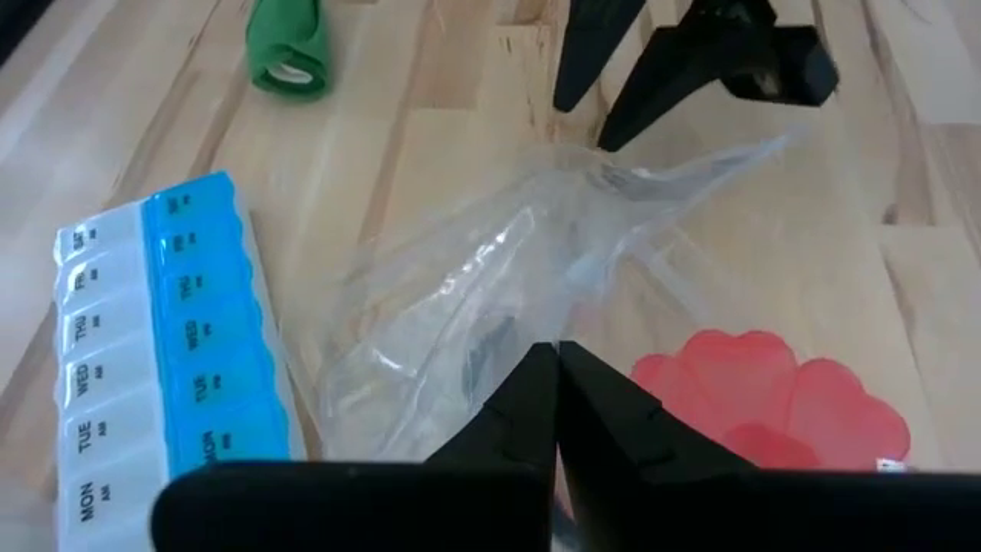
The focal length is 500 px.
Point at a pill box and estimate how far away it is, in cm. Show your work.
Location: (175, 397)
Edge pixels: (54, 390), (278, 340)
Size in pixels = sqrt((278 - 54)**2 + (390 - 340)**2) = 230 px
Physical size ~ 9.7 cm
Distance = focal length * physical size / size in pixels = 500 * 9.7 / 230 = 21.1 cm
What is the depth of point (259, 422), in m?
0.205
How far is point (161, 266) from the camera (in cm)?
24.1
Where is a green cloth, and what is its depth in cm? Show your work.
Location: (287, 52)
Edge pixels: (247, 49), (327, 49)
Size in pixels = 327 - 247 = 80 px
Physical size ~ 4.8 cm
Distance = focal length * physical size / size in pixels = 500 * 4.8 / 80 = 30.0 cm
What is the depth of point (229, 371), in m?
0.215
